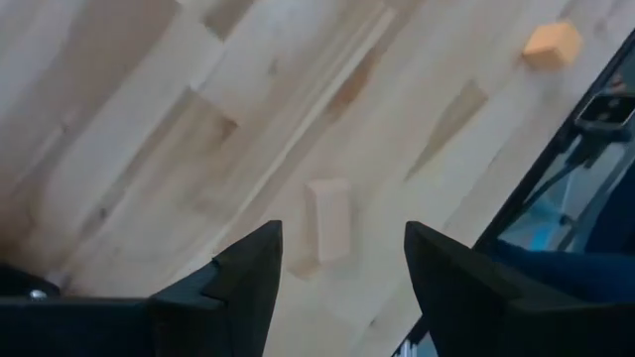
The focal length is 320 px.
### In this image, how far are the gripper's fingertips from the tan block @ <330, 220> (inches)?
The tan block @ <330, 220> is 6.9 inches away.

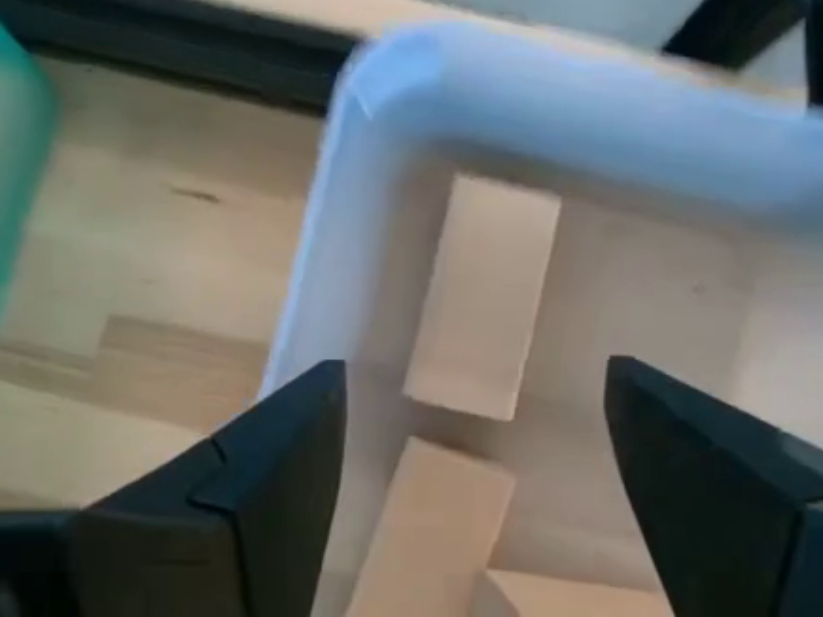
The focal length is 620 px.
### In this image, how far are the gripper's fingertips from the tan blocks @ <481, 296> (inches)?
The tan blocks @ <481, 296> is 2.2 inches away.

